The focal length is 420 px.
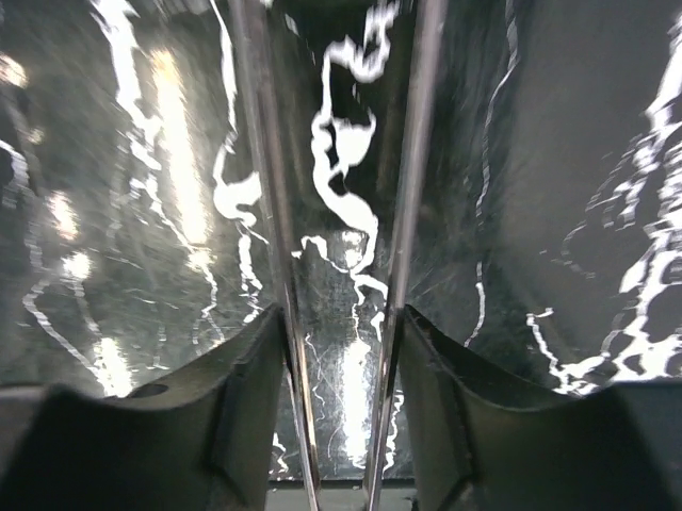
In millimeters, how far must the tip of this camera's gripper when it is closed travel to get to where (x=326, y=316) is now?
44

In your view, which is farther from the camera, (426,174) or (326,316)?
(326,316)

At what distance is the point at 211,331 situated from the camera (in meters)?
0.20

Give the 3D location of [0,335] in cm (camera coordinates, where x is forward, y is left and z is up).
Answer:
(19.6, 16.4, -3.6)

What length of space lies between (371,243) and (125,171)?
10.0 cm

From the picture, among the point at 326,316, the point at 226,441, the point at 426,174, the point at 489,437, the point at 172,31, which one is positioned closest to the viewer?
the point at 489,437

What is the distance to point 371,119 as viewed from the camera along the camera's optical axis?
151mm

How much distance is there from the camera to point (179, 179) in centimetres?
16.1

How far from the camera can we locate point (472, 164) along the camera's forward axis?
159 mm

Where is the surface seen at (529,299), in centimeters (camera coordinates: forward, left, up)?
(18.9, -8.3, -1.8)

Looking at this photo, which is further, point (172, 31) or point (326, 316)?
point (326, 316)

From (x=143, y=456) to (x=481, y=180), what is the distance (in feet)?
0.48

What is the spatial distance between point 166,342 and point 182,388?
0.440 ft

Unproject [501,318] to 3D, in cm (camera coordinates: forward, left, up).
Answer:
(19.4, -7.3, -2.7)

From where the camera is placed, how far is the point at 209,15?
135 mm

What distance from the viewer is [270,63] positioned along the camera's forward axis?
0.466 ft

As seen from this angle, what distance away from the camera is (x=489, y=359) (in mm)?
205

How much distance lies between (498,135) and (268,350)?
0.369ft

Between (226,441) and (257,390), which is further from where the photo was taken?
(257,390)

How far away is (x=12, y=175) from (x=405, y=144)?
0.15 m

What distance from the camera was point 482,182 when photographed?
163 mm

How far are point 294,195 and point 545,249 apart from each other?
10.8cm

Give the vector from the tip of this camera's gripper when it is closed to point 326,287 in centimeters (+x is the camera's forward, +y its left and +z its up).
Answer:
(3.6, 0.6, 0.7)

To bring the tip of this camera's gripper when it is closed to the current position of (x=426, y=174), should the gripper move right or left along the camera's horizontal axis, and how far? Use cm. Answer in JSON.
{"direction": "right", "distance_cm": 3.3}

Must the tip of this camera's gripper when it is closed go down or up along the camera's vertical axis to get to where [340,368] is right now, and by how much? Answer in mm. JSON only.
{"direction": "down", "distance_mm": 35}

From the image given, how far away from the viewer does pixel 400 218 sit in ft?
0.56

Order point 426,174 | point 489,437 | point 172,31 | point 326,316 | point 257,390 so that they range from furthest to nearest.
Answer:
point 326,316, point 426,174, point 172,31, point 257,390, point 489,437
